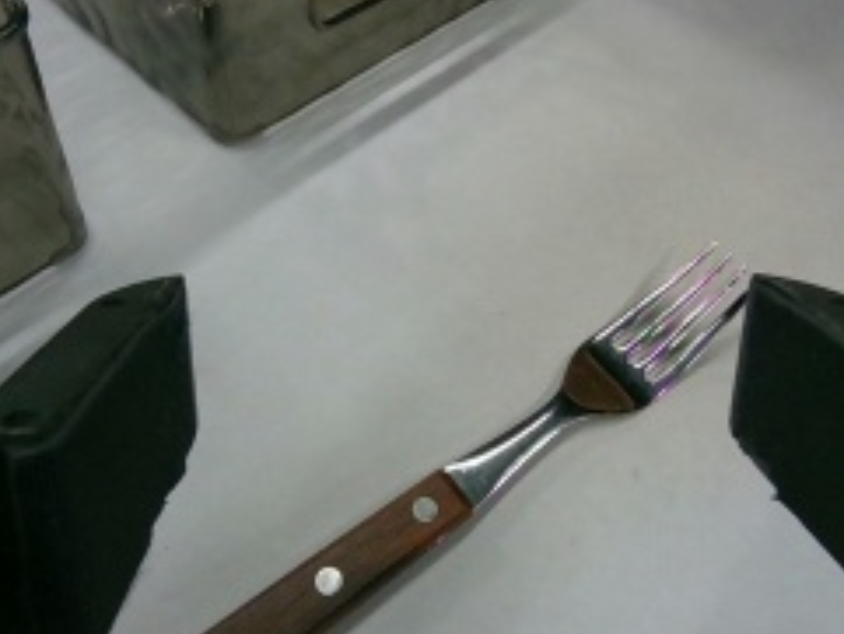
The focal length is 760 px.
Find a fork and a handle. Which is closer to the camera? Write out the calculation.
Fork: at (635, 359), depth: about 21.5 cm
Handle: at (243, 632), depth: about 15.7 cm
Compare the depths: 15.7 < 21.5
Closer: handle
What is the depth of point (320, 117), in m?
0.26
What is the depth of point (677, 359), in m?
0.22
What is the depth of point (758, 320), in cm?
9.2
